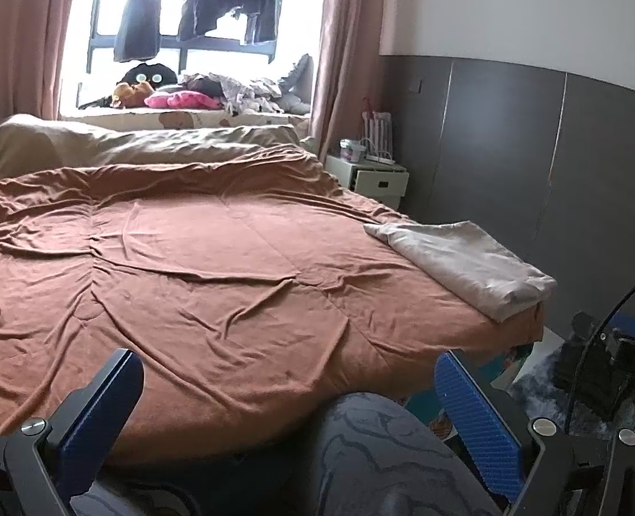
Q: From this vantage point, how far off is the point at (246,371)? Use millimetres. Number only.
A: 419
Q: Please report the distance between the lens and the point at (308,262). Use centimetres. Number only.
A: 72.6
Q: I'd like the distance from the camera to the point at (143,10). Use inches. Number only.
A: 62.7
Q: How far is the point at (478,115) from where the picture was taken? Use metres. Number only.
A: 1.589
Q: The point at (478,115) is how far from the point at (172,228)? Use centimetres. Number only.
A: 158.2
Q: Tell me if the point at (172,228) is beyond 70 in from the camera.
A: nope
